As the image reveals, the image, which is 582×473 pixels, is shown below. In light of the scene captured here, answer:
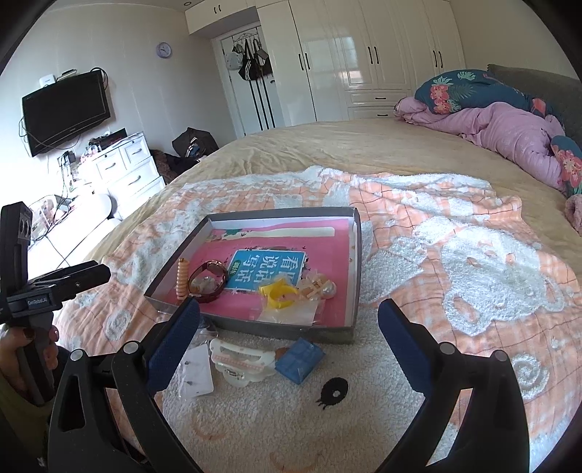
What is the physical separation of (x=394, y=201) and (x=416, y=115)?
1.193 meters

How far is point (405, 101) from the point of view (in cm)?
108.3

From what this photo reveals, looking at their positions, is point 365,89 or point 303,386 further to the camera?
point 365,89

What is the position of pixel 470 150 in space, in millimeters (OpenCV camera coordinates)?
(787, -383, 668)

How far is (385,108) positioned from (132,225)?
2.640 meters

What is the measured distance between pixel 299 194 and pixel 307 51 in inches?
95.82

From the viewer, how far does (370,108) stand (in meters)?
2.143

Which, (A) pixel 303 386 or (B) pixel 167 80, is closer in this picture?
(A) pixel 303 386

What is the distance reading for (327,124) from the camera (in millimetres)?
1412

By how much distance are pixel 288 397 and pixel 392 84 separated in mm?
2801

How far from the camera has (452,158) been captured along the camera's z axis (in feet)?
2.015

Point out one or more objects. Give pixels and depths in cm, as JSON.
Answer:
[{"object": "white hair clip", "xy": [242, 360], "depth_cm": 20.2}, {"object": "small blue box", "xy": [300, 358], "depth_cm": 19.3}]

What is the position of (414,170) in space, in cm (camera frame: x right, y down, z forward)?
(35.9, -19.7, 54.7)

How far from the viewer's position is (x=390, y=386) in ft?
0.530

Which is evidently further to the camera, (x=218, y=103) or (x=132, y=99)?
(x=218, y=103)

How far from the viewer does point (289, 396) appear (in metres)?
0.181

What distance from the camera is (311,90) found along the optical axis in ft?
7.176

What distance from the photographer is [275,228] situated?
0.420 m
